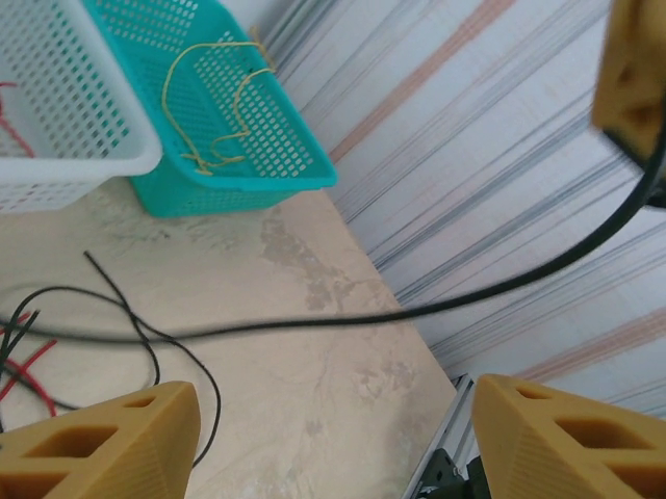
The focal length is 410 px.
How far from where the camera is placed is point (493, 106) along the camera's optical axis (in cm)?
64.5

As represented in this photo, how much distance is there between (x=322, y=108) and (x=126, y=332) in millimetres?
595

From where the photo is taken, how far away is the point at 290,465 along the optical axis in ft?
1.234

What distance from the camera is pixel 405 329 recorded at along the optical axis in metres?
0.664

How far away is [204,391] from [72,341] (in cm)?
11.5

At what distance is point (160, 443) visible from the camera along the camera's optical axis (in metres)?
0.076

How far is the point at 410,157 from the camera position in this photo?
2.374 feet

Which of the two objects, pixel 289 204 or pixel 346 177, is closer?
pixel 289 204

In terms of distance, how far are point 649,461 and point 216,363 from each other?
367mm

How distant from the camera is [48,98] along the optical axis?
36.8 cm

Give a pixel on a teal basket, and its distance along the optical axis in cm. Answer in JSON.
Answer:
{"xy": [292, 167], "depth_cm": 56.8}

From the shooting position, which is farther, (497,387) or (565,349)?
(565,349)

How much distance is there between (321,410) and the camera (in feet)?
1.444

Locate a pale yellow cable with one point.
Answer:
[165, 90]

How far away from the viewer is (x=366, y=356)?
0.552 metres

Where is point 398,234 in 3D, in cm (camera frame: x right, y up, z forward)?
(12.9, 2.3, 75.7)

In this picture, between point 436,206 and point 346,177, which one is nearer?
point 436,206

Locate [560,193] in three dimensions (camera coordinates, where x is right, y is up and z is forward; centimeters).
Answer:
(35.5, 8.1, 61.7)

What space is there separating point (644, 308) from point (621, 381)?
120mm
